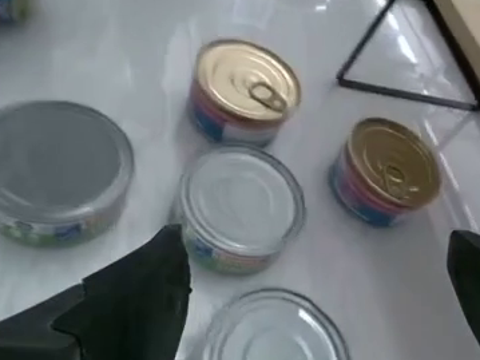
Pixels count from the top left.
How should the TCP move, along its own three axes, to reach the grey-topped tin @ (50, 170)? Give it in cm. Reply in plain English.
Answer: It's 15 centimeters left, 3 centimeters down and 14 centimeters forward.
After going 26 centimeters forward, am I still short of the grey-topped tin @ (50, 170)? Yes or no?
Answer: No.
